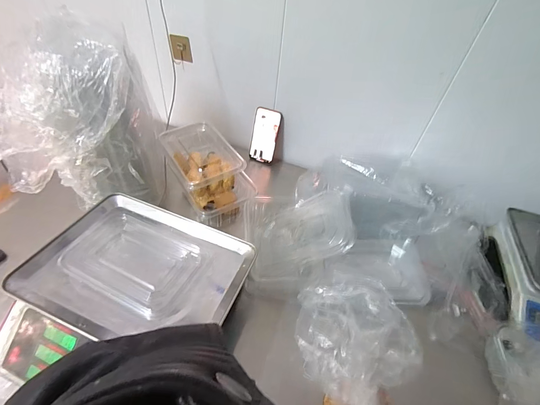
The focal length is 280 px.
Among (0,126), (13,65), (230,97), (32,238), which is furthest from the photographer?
(230,97)

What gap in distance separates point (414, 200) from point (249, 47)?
56.9 cm

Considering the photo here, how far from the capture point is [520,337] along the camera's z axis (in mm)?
506

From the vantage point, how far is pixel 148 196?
0.665 m

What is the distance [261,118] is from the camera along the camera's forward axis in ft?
2.731

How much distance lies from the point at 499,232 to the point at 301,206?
1.592 ft

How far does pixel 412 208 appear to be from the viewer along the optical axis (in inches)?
23.60

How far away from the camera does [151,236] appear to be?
0.519m

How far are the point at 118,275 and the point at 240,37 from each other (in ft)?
2.108

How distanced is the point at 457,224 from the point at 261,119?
572 millimetres

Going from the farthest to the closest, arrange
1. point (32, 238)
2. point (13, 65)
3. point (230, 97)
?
point (230, 97)
point (32, 238)
point (13, 65)

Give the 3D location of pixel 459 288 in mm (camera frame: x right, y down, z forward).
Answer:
(382, 174, 564)

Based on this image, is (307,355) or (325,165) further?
(325,165)

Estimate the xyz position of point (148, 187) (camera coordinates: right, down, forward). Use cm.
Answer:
(-28.9, -3.5, 66.2)

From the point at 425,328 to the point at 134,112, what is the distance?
0.725 m

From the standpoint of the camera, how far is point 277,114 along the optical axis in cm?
81.2

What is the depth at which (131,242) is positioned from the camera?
19.91 inches

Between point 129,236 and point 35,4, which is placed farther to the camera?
point 35,4

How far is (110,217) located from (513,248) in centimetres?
85.6

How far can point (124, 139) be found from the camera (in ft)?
1.752

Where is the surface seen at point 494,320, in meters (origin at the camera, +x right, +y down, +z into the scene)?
(0.461, 0.241, 0.572)

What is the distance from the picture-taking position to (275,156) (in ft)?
2.885
